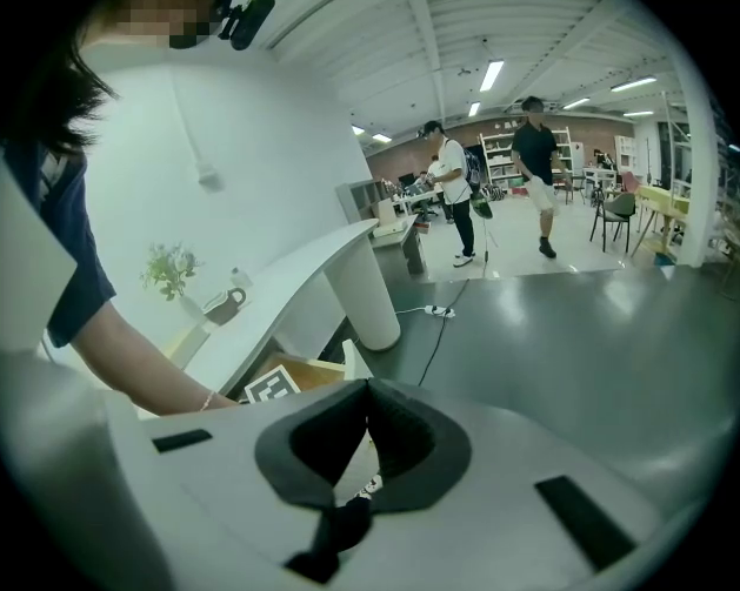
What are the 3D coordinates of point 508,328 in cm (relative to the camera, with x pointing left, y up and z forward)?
(-80.7, -19.3, 87.3)

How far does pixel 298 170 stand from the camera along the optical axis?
1.04 m

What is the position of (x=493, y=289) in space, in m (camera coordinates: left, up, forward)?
(-0.912, 0.042, 1.159)

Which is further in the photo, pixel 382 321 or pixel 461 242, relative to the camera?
pixel 461 242

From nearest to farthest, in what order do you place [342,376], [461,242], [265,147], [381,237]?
[342,376] < [265,147] < [381,237] < [461,242]

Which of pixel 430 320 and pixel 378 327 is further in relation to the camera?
pixel 430 320

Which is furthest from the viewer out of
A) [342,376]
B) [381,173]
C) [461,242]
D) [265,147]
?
[381,173]

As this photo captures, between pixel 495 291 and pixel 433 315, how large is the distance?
1.644 ft

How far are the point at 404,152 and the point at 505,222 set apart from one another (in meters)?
3.57

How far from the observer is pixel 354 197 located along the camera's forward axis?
1.43 meters

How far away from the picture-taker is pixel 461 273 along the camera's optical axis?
1947mm

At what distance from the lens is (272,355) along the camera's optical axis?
0.42 metres

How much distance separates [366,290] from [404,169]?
534.1 centimetres

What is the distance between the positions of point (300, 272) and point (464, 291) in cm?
119.1

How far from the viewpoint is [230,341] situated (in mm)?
310

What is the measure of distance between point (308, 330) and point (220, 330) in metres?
0.73

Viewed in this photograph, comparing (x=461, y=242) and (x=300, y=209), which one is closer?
(x=300, y=209)

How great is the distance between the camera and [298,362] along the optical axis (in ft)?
1.27

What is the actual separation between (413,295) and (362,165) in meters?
1.69

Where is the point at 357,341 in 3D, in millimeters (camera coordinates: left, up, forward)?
(93, -333, 1258)

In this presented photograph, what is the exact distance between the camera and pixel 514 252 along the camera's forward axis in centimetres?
188.8

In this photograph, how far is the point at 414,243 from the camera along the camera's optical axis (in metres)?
2.02

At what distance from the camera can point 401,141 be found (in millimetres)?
4100
